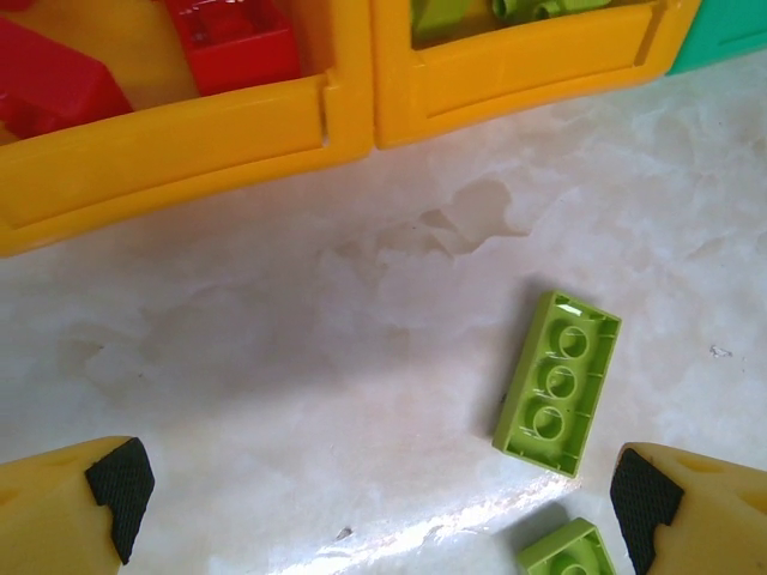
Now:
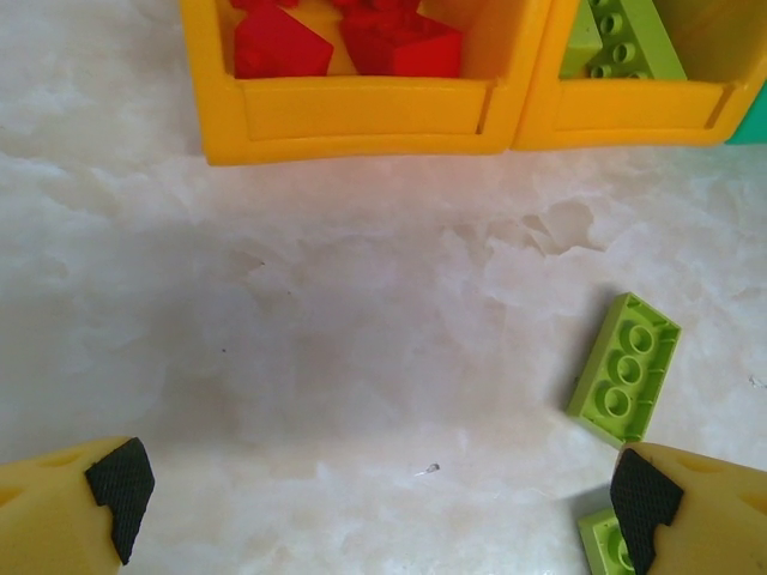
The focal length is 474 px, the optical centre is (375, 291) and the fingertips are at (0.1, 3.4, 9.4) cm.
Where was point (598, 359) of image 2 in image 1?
[523, 376]
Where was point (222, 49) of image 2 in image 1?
out of view
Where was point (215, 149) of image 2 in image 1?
out of view
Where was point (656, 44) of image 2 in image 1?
out of view
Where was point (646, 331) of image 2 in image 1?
[579, 331]
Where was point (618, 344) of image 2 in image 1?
[548, 352]
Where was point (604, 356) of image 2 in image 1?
[530, 371]
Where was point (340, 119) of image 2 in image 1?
[125, 173]
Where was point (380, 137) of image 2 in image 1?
[191, 180]
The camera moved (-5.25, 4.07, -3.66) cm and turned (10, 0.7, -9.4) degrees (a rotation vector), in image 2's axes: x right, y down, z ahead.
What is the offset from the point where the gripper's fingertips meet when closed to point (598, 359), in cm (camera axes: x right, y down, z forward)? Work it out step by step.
Same point in image 1: (523, 376)
Lens distortion: small
Corrected for the turn = (523, 376) rotated by (-10, -0.7, 9.4) degrees = (501, 489)
Disparity in y = 489 - 359 = 130 px
Pixels from centre = 489 - 291 = 198 px
Depth = (focal length * move down - pixels from centre * move ahead) / disparity = (474 * 4.07 - 198 * (-3.66)) / 130 = (1929.18 - (-724.68)) / 130 = 2653.86 / 130 = 20.4 cm
Right of the camera = (x - centre x) * depth / focal length = (598 - 375) * 20.4 / 474 = 9.6 cm
Down from the camera = (y - centre y) * depth / focal length = (359 - 291) * 20.4 / 474 = 2.9 cm
Offset = (right, down, depth) - fingertips = (9.6, 2.9, 20.4) - (0.1, 3.4, 9.4) = (9.5, -0.5, 11.0) cm
Between the fingers? no
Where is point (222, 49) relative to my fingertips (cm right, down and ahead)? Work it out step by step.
Same point in image 1: out of view, so can't triangulate
Depth ≈ 14.5 cm
Right of the camera ≈ -4.8 cm
Down from the camera ≈ -7.5 cm
Offset = (right, down, depth) - fingertips = (-4.8, -7.5, 14.5) - (0.1, 3.4, 9.4) = (-4.9, -10.9, 5.1) cm
Between the fingers? no
